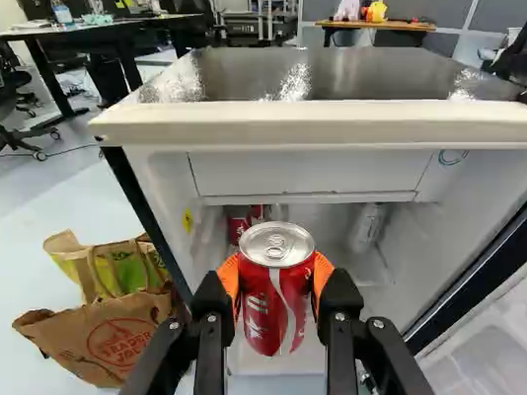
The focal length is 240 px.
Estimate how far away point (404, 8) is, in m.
2.28
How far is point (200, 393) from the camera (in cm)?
9.1
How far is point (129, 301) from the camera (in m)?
0.59
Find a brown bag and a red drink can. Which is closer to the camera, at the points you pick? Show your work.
Brown bag: at (99, 340), depth ≈ 61.8 cm
Red drink can: at (276, 256), depth ≈ 15.6 cm
Comparison: 15.6 < 61.8
Closer to the camera: red drink can
